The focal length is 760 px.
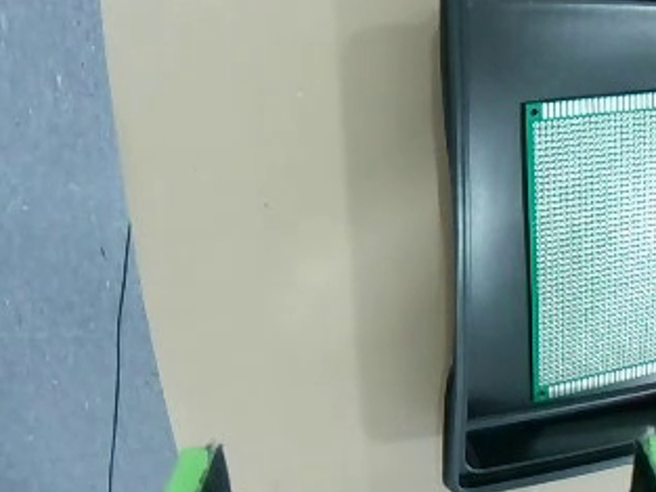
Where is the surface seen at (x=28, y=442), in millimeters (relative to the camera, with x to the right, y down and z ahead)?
(-542, 348, 1249)

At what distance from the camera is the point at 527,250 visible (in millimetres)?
268

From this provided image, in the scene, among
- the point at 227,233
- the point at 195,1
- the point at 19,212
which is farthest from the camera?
the point at 19,212

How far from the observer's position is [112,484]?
129.6 cm

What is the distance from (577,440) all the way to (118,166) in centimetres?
96.0

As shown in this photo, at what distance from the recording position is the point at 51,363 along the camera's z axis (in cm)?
120.8

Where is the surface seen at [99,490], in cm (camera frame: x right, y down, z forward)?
(-42.8, 44.6, 129.8)

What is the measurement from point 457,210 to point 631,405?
0.435 ft

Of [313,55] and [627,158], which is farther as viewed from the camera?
[627,158]

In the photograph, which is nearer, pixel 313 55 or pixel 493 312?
pixel 313 55

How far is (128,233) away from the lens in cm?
115.5

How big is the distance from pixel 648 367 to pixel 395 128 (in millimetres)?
151

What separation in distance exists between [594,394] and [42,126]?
99.5 centimetres

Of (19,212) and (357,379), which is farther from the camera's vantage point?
(19,212)

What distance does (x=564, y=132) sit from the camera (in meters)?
0.255

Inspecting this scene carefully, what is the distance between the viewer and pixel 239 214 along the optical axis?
250mm

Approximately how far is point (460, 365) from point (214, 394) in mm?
89

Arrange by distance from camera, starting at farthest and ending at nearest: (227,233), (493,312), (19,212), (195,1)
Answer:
(19,212), (493,312), (227,233), (195,1)

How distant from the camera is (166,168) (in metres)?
0.242

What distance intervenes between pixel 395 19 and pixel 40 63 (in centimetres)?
96.4

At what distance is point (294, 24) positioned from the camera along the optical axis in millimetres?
233

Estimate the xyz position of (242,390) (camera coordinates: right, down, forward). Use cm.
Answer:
(-3.2, 5.2, 27.1)

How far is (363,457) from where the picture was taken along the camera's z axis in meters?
0.287
